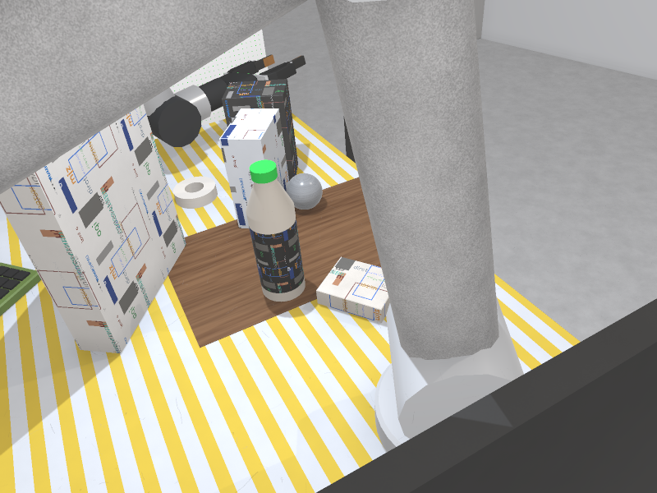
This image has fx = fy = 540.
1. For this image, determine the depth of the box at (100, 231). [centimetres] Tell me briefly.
That's 58.8 centimeters.
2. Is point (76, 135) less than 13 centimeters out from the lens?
No
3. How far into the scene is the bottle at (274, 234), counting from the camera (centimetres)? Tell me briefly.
I'd say 62.1 centimeters.
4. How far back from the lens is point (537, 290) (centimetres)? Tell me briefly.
Close to 174.7 centimeters.
